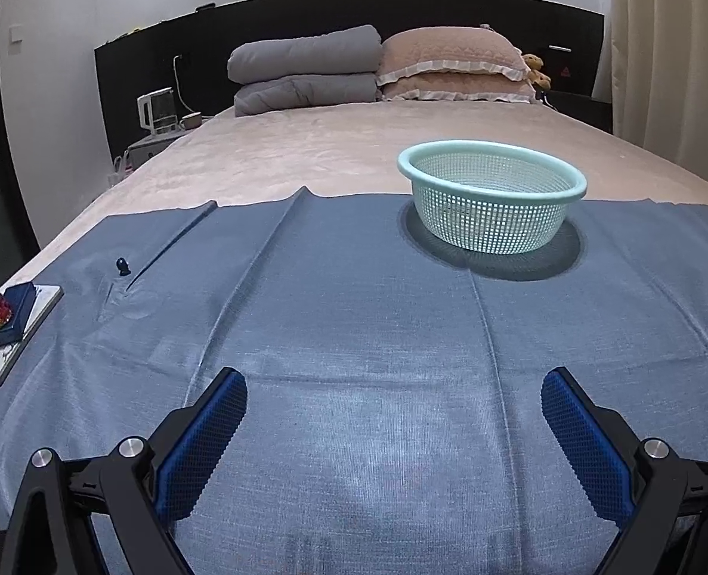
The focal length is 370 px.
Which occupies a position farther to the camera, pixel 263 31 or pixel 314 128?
pixel 263 31

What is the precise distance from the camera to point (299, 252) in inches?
14.49

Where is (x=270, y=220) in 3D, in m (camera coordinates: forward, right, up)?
(0.445, -0.105, 0.082)

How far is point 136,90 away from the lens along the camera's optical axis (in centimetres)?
162.1

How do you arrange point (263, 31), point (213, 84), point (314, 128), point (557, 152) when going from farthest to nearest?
point (213, 84), point (263, 31), point (314, 128), point (557, 152)

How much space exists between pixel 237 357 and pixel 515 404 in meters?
0.193

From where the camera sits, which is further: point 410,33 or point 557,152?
point 410,33

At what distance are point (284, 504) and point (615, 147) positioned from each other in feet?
3.340

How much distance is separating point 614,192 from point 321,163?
0.505 m

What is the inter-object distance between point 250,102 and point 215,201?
3.358 feet

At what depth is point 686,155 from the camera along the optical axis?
37.72 inches

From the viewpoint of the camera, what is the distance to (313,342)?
0.880 feet

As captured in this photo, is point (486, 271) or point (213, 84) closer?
point (486, 271)

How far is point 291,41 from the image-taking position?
1.238 meters

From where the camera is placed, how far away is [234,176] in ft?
2.048

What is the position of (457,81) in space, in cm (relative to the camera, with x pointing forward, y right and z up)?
(132.5, 41.7, 86.1)

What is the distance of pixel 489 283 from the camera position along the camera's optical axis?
12.25 inches

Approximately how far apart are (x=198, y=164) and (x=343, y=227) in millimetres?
528

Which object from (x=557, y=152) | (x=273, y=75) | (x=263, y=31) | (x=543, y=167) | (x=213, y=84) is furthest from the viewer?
(x=213, y=84)

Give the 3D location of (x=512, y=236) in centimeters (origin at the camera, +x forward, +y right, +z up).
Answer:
(31.9, 14.8, 4.7)

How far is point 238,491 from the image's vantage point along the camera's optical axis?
0.183m

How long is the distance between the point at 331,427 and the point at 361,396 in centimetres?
2.9

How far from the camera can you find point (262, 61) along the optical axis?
123.2 centimetres
